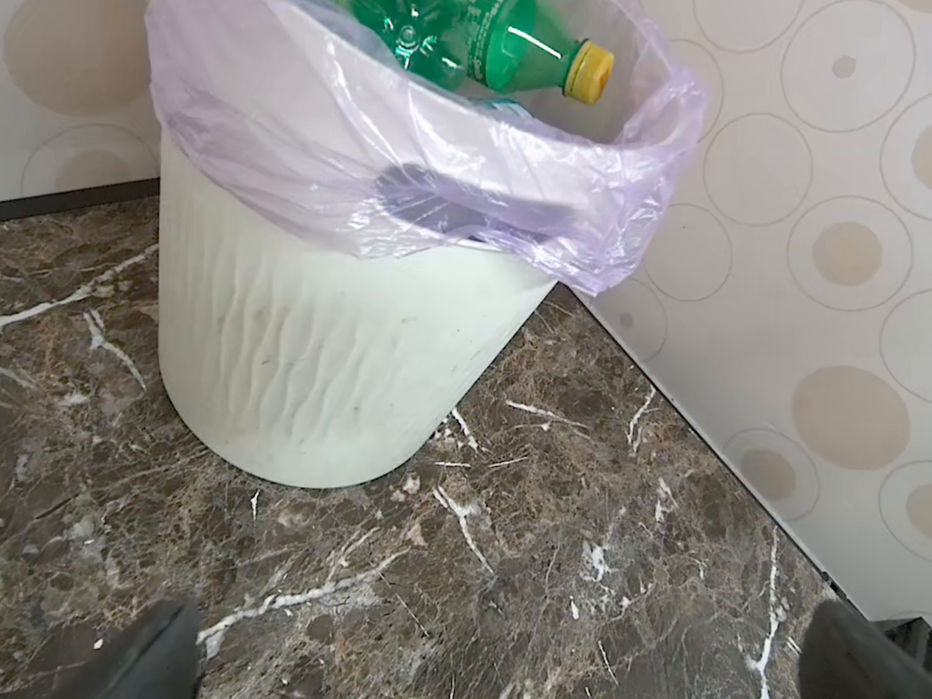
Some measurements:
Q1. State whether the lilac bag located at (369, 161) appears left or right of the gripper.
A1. left

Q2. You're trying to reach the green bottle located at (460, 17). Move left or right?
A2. left

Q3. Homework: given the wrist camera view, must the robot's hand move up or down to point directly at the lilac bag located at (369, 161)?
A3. up

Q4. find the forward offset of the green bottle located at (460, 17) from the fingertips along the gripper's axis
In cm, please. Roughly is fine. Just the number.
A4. 30

